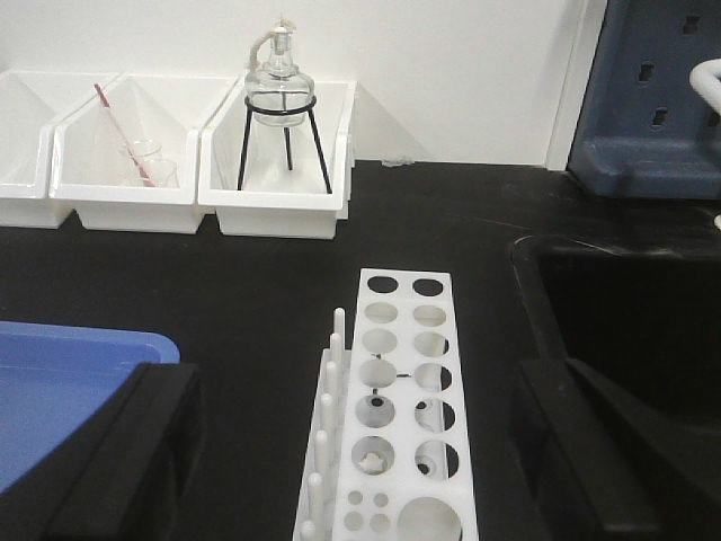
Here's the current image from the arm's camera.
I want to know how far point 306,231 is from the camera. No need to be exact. Approximately 0.63 m.
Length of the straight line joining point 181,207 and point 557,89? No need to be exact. Approximately 0.50 m.
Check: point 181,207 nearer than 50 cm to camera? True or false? False.
